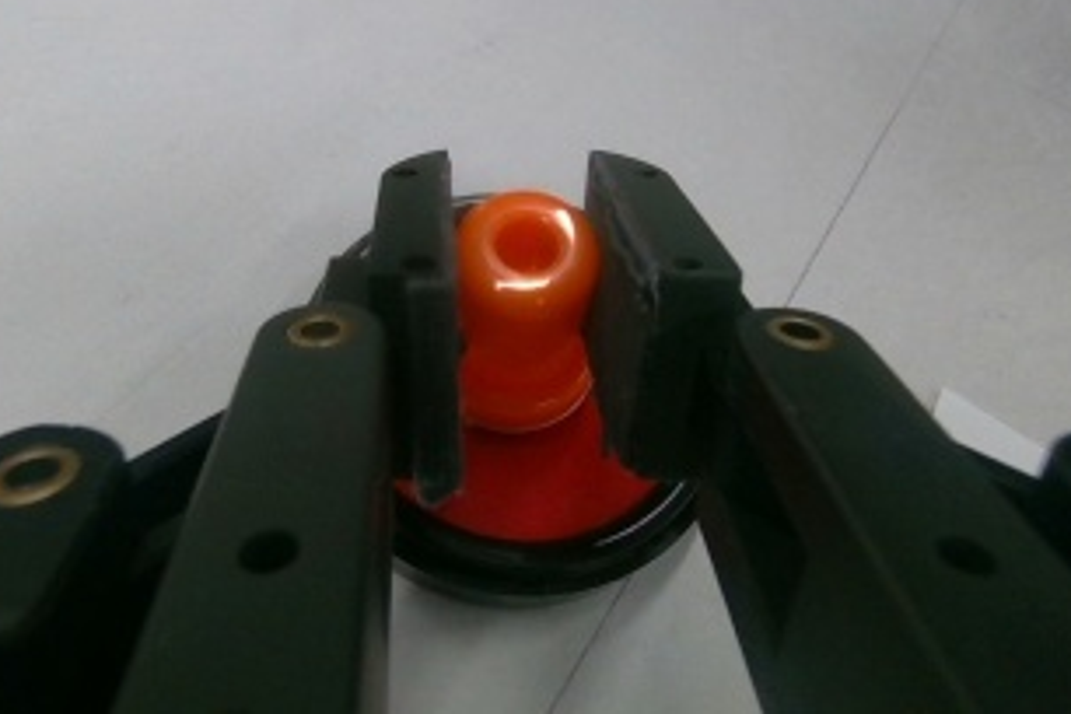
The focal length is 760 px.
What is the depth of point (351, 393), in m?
0.065
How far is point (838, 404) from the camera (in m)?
0.063
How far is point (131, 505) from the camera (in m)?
0.063
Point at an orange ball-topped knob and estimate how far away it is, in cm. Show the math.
Position in the image: (523, 236)
Edge pixels: (528, 194), (528, 428)
Span in the image = 428 - 194 = 234 px
True span: about 3.2 cm
Distance = focal length * true span / span in the image = 760 * 3.2 / 234 = 10.4 cm
